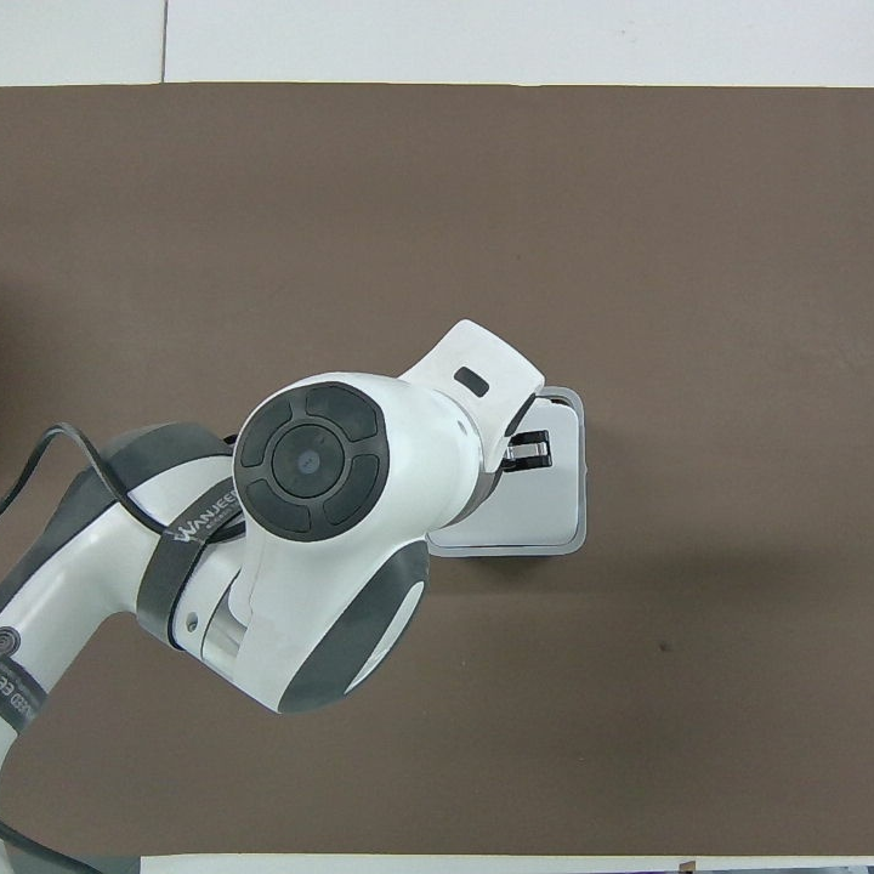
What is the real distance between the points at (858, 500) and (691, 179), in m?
0.38
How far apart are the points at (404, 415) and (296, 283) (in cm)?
55.0
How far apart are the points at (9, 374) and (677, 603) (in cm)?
73.1
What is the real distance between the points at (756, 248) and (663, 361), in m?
0.16
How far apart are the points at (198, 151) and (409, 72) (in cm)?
24.2
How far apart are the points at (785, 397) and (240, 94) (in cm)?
66.1
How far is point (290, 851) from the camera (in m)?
0.81
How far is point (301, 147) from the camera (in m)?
0.89
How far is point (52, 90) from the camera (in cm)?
90.4
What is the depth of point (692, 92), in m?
0.89
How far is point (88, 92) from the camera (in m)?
0.90
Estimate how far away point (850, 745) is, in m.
0.82
